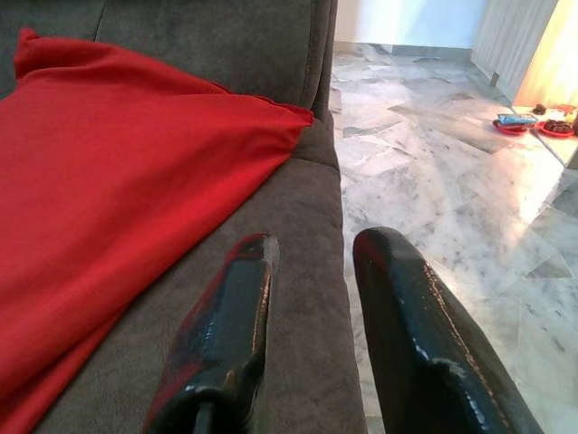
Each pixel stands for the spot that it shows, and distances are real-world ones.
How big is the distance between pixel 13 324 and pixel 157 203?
13.7 centimetres

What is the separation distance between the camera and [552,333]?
936mm

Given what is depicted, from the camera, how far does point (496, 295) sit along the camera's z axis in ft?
3.355

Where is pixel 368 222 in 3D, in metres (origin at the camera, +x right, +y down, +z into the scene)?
(0.270, 0.017, 1.248)

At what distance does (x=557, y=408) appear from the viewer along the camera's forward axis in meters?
0.798

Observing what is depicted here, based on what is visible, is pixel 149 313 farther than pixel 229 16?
No

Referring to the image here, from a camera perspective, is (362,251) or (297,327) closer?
(362,251)

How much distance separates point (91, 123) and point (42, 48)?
17.1 cm

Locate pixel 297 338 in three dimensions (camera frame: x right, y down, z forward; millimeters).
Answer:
(6, 86, 262)

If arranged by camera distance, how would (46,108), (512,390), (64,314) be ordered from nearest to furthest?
(512,390) → (64,314) → (46,108)

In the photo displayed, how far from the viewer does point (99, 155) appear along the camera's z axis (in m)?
0.349

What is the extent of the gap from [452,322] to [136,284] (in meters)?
0.270

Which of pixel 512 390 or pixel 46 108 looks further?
pixel 46 108

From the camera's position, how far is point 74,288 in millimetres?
269

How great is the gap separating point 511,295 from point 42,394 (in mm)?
1115

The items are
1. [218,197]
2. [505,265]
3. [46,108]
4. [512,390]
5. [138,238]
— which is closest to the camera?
[512,390]

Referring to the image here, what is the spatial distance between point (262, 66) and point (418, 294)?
461 millimetres

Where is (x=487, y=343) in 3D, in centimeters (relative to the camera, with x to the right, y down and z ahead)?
(3.4, 2.1, 6.2)

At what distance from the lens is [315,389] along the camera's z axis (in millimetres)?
238

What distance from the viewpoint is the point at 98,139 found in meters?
0.366

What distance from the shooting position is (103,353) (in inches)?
10.23

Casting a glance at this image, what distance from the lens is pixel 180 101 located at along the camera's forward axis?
1.391 feet

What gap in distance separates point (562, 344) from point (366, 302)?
109.5 cm
